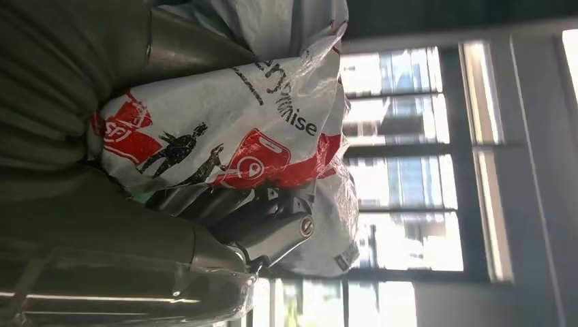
Estimate the distance from the camera to the point at (x=362, y=35). In mm, please. Answer: 438
Compute the norm of the vector from the point at (x=388, y=35) to the point at (x=388, y=37). In mm, please. Answer: 3
how far away is the point at (x=388, y=37) from the camera in this shot
In mm, please. Answer: 434
please estimate depth for the point at (x=388, y=35)
In mm, please. Answer: 434
For this image, determine the depth of the point at (x=472, y=18). In mm, please. Answer: 423
Estimate how far the point at (x=472, y=18) lies from the point at (x=362, y=35) in the physical scene. In mm, please. Answer: 157
